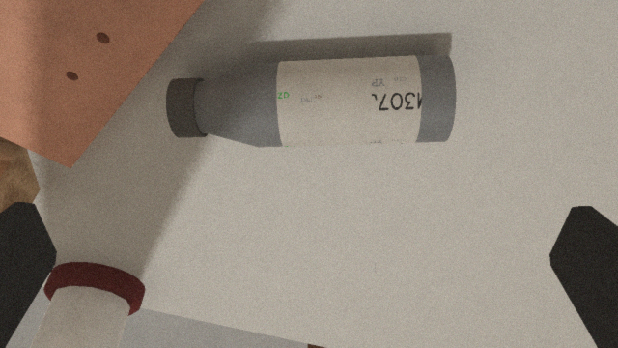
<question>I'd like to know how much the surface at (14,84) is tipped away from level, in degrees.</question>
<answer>0</answer>
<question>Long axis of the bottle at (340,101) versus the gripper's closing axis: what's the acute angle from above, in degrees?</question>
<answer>5</answer>
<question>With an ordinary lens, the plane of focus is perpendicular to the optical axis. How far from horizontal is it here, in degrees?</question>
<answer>50</answer>
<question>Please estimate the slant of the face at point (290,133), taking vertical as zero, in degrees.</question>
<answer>89</answer>
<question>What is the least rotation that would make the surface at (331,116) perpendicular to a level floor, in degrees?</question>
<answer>66</answer>
